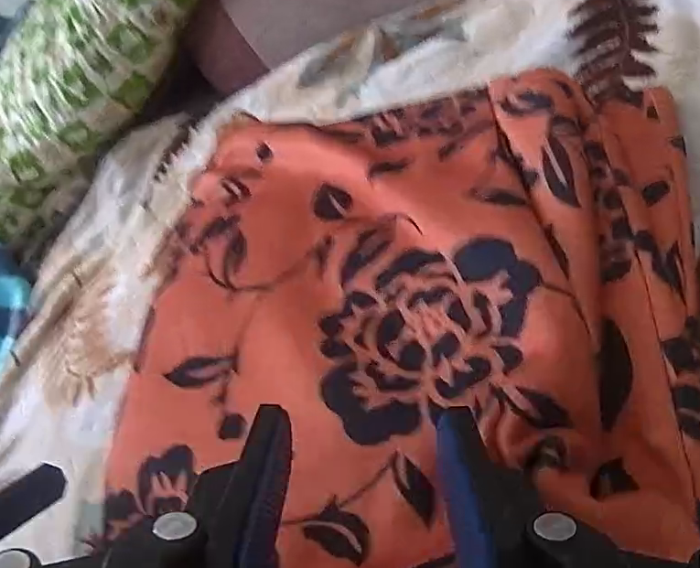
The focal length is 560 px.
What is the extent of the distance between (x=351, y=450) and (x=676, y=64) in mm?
244

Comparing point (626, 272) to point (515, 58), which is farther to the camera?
point (515, 58)

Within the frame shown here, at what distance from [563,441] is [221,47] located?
0.504m

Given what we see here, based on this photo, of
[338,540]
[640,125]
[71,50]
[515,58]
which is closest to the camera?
[338,540]

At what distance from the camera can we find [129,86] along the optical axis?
49.1cm

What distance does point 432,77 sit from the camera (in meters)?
0.352

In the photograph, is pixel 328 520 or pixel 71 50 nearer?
pixel 328 520

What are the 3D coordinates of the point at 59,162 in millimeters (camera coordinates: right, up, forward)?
(-309, 128, 534)

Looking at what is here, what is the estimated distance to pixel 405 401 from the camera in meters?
0.163

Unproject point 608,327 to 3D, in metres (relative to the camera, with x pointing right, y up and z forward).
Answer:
(0.073, -0.013, 0.148)

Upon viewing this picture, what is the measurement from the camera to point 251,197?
0.846 ft

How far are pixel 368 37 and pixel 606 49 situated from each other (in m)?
0.196

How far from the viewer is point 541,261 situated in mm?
153

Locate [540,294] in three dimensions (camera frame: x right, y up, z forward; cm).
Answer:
(5.2, -0.3, 14.7)

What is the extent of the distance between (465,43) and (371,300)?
22.8 cm

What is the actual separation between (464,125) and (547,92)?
0.036 m

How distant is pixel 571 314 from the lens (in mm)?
142

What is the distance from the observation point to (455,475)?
0.319 ft

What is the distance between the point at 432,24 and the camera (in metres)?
0.373

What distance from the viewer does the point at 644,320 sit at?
0.475 feet

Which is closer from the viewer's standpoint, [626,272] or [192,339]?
[626,272]

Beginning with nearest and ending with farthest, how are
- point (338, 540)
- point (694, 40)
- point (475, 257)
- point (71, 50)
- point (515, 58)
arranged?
1. point (338, 540)
2. point (475, 257)
3. point (694, 40)
4. point (515, 58)
5. point (71, 50)

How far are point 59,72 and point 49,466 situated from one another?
0.403 meters
